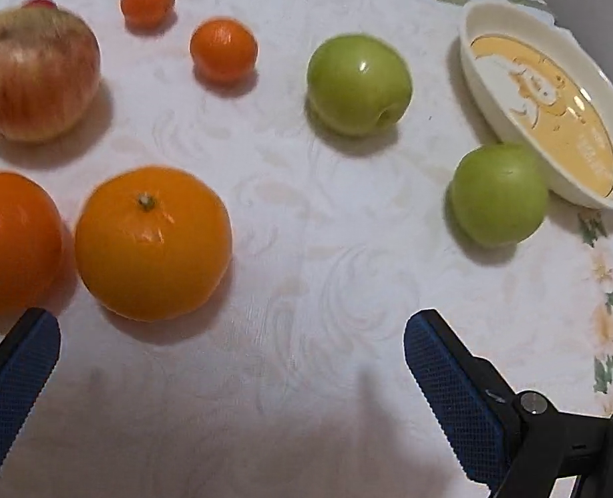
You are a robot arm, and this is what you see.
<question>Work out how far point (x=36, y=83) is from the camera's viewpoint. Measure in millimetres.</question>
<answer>129 millimetres</answer>
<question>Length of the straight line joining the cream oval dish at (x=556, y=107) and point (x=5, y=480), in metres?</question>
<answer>0.417 metres</answer>
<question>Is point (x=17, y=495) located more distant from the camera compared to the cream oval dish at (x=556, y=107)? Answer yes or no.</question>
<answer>No</answer>
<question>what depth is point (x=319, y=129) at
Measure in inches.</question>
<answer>8.4 inches</answer>
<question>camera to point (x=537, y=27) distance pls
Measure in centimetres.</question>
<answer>28.9 centimetres</answer>
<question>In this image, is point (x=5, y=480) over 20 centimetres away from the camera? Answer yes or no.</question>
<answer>No</answer>
